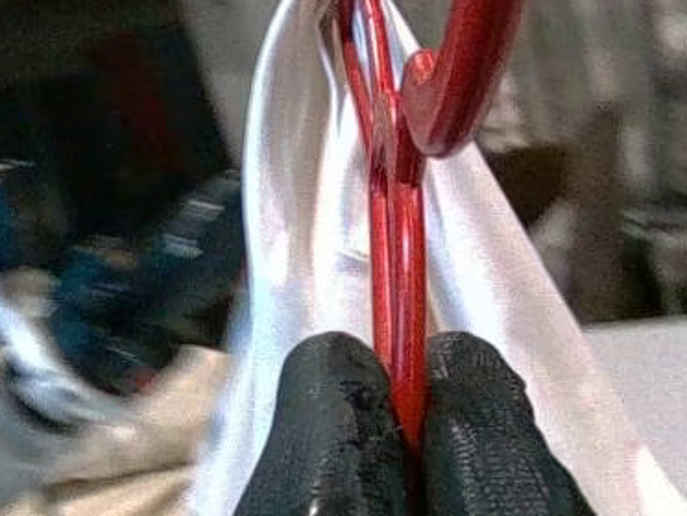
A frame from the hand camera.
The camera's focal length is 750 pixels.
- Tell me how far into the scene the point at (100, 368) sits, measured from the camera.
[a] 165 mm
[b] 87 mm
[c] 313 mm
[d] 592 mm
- c
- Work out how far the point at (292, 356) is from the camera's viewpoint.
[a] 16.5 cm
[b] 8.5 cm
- b
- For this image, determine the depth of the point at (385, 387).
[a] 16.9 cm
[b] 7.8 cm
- b
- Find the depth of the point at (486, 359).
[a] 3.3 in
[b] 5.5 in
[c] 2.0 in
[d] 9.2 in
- a
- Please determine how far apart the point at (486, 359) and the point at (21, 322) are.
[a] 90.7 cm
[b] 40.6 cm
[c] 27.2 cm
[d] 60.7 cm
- c
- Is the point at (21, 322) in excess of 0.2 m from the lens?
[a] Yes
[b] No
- a
